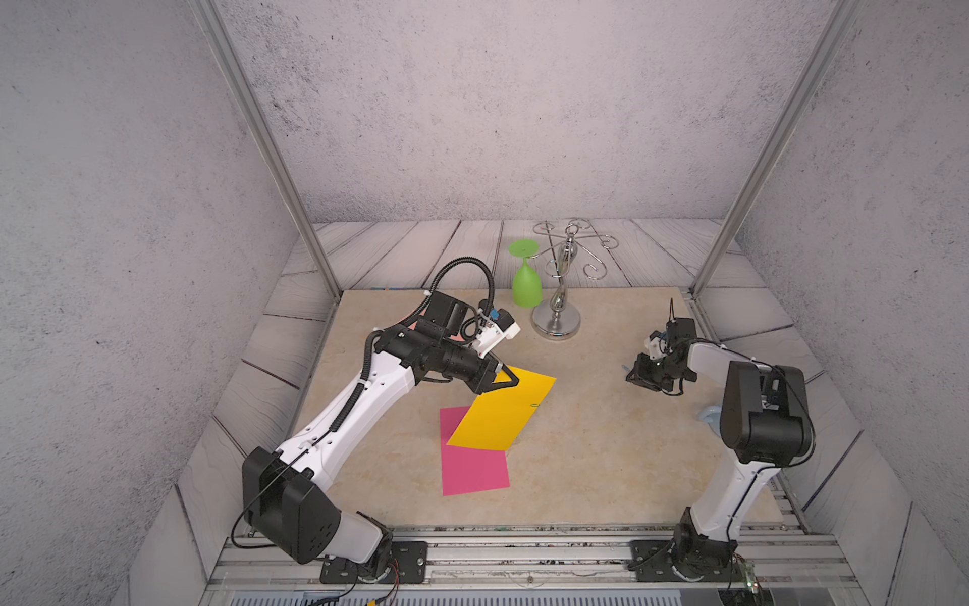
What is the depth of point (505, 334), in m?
0.67
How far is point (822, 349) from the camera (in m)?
0.80
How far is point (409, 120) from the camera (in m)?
0.88
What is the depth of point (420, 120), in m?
0.88
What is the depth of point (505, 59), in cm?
79.1
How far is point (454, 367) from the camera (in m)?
0.63
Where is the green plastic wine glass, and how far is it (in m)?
(527, 293), 1.016 m
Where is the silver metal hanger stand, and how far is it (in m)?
(577, 235), 0.925 m
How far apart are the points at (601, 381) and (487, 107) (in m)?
0.73
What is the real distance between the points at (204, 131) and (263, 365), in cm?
48.9
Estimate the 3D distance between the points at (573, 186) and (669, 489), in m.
0.77
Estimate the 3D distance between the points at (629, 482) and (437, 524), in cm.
43.0
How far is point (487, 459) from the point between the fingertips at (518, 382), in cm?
27.7
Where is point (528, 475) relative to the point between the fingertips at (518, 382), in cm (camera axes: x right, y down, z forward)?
3.1, 23.6, 14.4
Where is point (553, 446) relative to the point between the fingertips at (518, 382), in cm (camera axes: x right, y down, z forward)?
9.5, 18.4, 18.7
